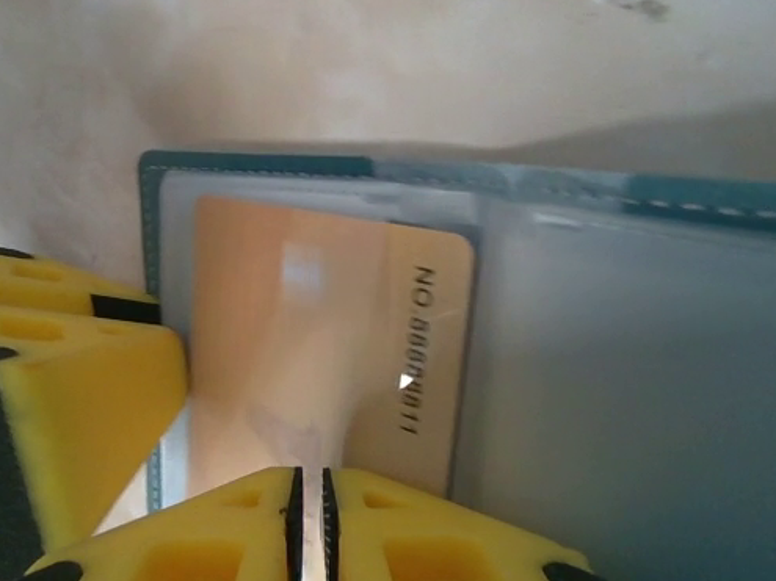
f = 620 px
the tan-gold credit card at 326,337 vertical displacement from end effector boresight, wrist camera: up by 2.0 cm
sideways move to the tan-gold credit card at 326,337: right by 0.2 cm
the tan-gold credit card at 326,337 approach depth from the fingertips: 1.4 cm
